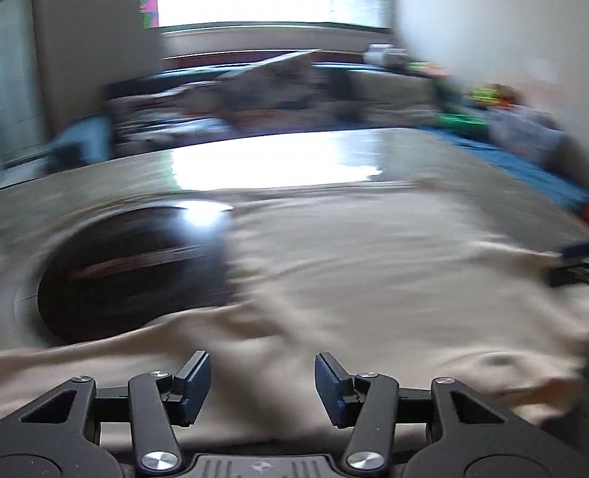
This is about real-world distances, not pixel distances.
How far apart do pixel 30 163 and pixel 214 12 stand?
7.593 feet

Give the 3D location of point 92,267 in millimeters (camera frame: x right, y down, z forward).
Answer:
(-192, 24, 298)

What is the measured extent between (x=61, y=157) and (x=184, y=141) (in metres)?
0.64

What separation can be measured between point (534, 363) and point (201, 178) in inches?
17.28

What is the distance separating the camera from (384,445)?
6.5 centimetres

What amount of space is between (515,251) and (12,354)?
45.4 centimetres

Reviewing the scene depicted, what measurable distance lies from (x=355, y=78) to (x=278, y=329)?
90.79 inches

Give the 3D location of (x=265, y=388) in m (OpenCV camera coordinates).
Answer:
(-0.015, 0.082, 0.182)

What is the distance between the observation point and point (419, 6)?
97.99 inches

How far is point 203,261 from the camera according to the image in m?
0.31

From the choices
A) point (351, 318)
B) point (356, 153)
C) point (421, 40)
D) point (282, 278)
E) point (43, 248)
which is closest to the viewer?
point (351, 318)

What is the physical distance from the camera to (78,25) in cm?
150.0

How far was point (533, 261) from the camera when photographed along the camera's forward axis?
0.28 meters

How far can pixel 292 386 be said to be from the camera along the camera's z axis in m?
0.18

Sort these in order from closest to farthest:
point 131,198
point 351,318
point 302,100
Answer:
point 351,318 < point 131,198 < point 302,100

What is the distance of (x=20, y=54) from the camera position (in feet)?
8.70

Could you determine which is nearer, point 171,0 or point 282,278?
point 282,278

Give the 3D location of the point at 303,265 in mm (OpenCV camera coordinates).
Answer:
(7, 22, 293)

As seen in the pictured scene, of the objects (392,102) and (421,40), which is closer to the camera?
(392,102)

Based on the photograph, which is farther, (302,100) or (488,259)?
(302,100)

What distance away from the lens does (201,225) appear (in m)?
0.36

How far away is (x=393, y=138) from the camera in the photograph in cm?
67.5

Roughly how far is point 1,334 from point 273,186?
13.64 inches
